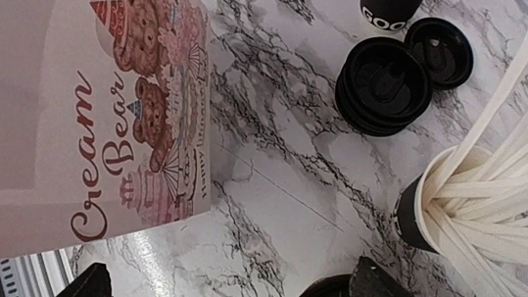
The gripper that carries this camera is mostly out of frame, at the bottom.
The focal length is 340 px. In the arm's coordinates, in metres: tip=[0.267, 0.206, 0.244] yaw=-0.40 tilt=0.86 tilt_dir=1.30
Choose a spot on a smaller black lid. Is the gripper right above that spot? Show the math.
Smaller black lid: pixel (439, 45)
Where the gripper would land: (266, 258)
Offset right in the picture: about 0.225 m
Offset up in the picture: about 0.218 m
Picture right, in the arm's axes = (cos(yaw), sin(yaw)) = (cos(-0.40), sin(-0.40)) = (0.921, -0.389)
Picture up, in the arm's axes = (-sin(yaw), cos(yaw)) = (0.389, 0.921)
Move = offset right * picture right + offset up * picture up = 0.225 * (0.921, -0.389) + 0.218 * (0.389, 0.921) = (0.292, 0.113) m
New position = tip + move = (0.267, 0.206) + (0.292, 0.113) = (0.559, 0.319) m
Length of the move = sqrt(0.292^2 + 0.113^2) = 0.313 m
Lined up (within 0.02 m)? 0.313 >= 0.02, so no
